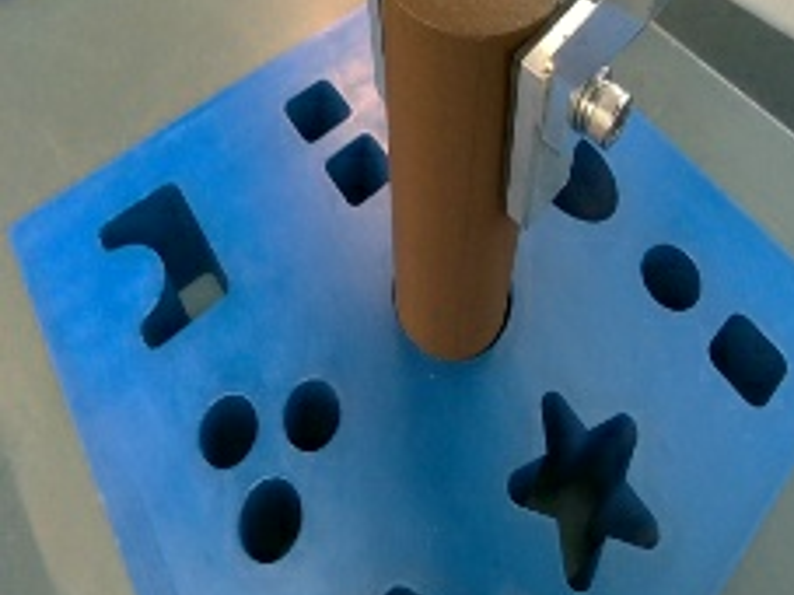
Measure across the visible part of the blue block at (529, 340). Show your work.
Actual size: about 24.8 cm
Endpoints: (101, 497), (782, 249)
Size in the image = sqrt((782 - 101)^2 + (497 - 249)^2) = 725 px
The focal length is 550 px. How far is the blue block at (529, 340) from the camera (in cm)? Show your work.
Depth = focal length * actual size / size in the image = 550 * 24.8 / 725 = 18.8 cm
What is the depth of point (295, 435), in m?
0.186
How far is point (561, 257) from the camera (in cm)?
20.8
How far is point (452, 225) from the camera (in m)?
0.139
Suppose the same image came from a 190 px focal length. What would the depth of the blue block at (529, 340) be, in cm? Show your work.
Depth = focal length * actual size / size in the image = 190 * 24.8 / 725 = 6.5 cm
